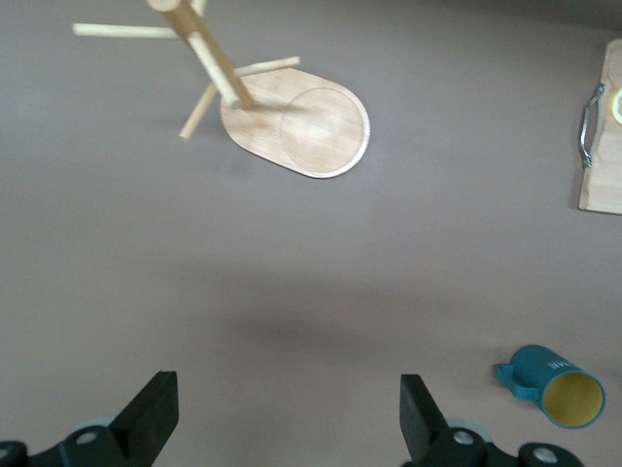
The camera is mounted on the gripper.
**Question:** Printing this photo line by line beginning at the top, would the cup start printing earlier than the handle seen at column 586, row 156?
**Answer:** No.

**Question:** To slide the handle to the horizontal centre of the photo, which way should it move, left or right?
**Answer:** Left.

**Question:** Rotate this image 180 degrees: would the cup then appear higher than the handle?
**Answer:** Yes.

